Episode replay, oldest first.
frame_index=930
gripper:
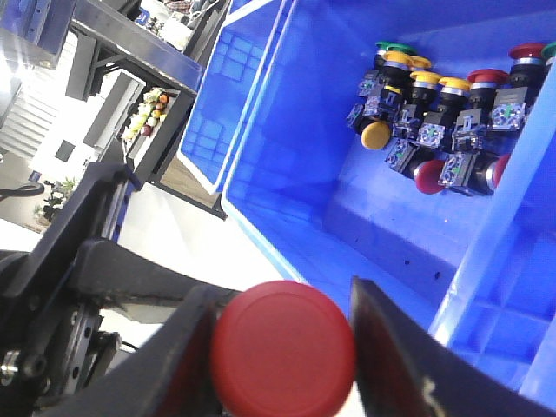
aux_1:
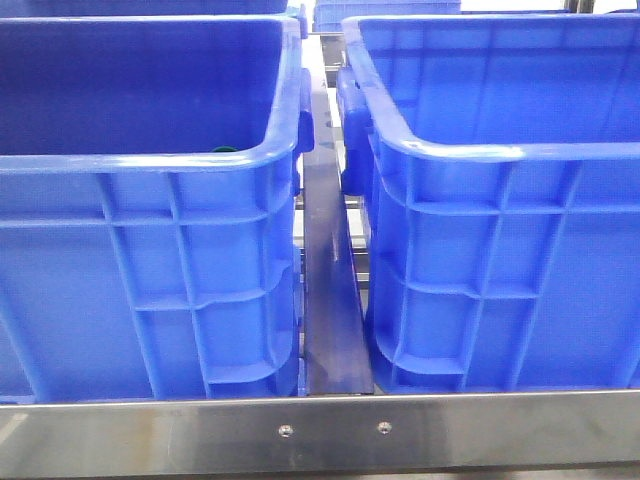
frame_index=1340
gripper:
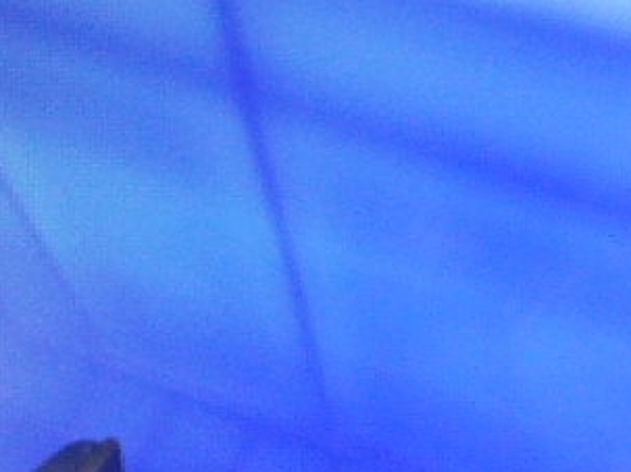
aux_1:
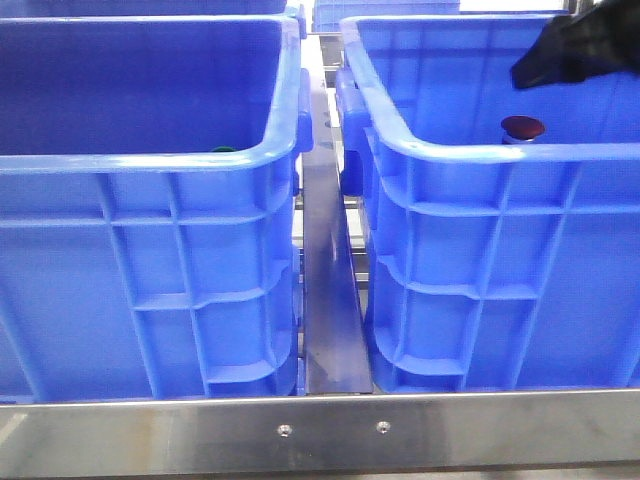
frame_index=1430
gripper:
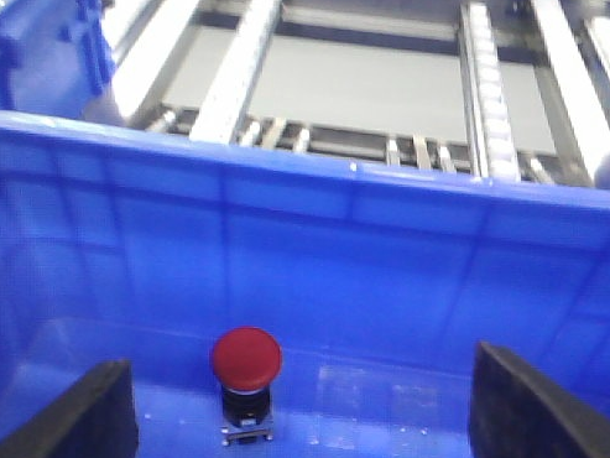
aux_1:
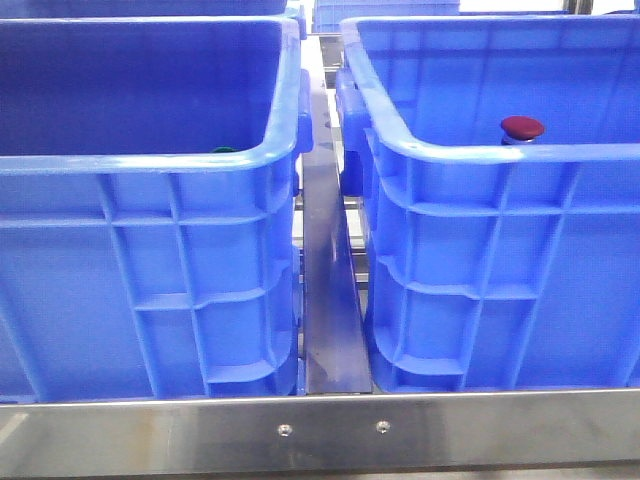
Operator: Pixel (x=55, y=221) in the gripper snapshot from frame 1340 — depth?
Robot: 21.6 centimetres
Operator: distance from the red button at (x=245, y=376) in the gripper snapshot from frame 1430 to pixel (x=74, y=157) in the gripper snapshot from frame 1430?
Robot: 14.8 centimetres
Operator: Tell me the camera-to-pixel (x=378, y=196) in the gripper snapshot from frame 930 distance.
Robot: 54.3 centimetres
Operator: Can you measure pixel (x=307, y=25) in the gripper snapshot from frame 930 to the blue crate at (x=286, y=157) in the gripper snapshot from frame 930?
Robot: 17.6 centimetres
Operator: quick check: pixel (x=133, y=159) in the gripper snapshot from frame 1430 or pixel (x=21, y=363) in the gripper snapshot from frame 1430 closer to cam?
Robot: pixel (x=133, y=159) in the gripper snapshot from frame 1430
